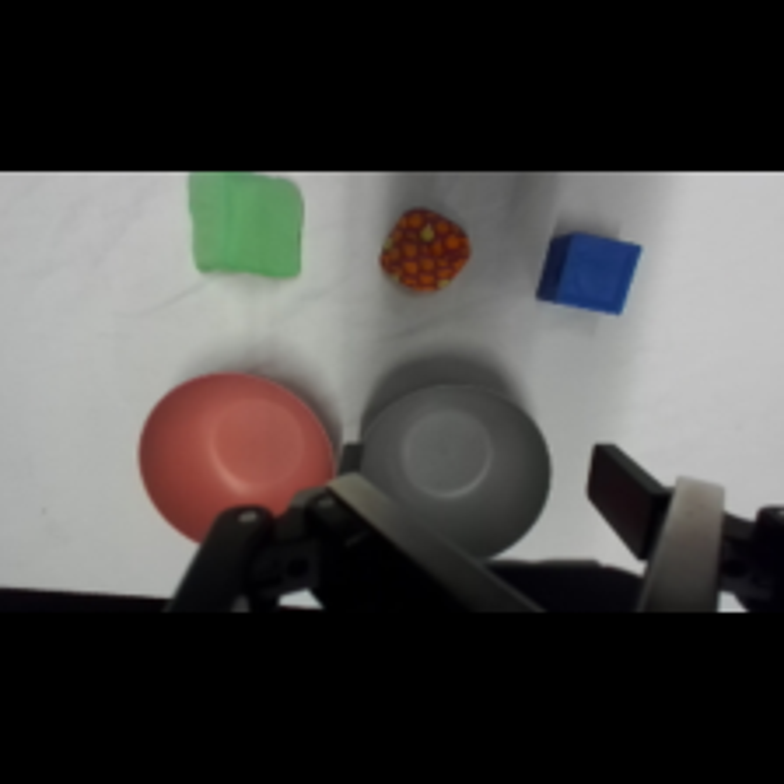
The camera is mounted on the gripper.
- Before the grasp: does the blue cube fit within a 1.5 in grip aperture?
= no
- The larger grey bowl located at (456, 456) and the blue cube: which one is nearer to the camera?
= blue cube
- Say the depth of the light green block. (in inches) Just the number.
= 13.3
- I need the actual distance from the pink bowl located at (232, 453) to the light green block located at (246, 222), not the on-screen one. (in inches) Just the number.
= 8.7
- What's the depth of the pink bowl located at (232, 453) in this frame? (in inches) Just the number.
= 16.9
